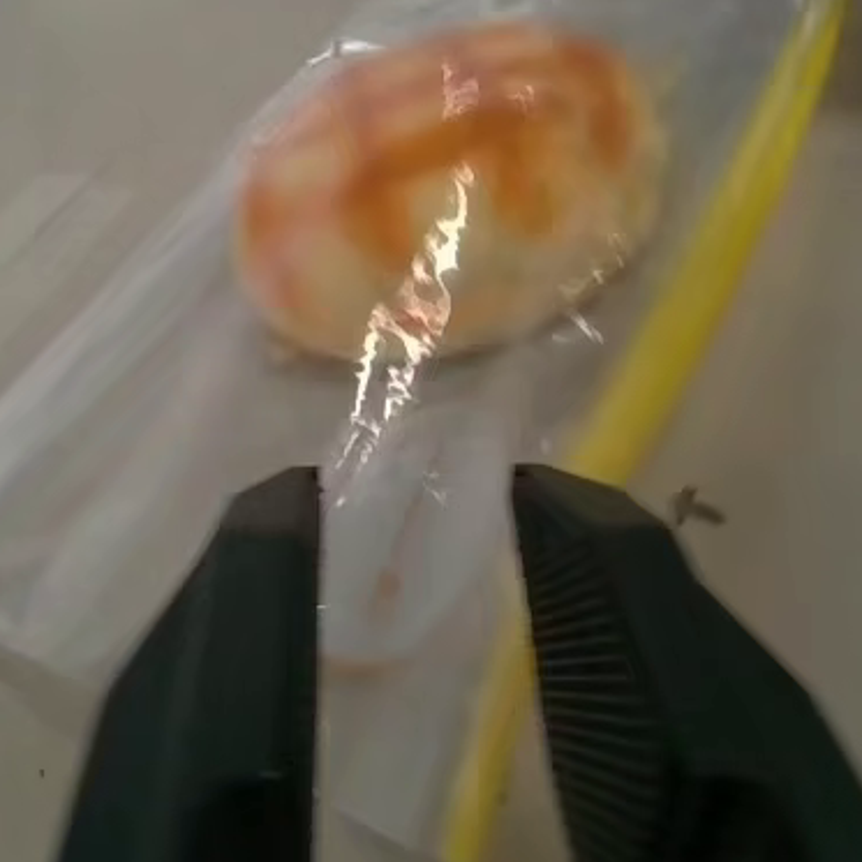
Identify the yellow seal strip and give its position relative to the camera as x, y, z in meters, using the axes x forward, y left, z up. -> 0.140, -0.048, 0.005
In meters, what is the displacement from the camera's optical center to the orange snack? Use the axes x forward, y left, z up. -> 0.166, -0.023, 0.044
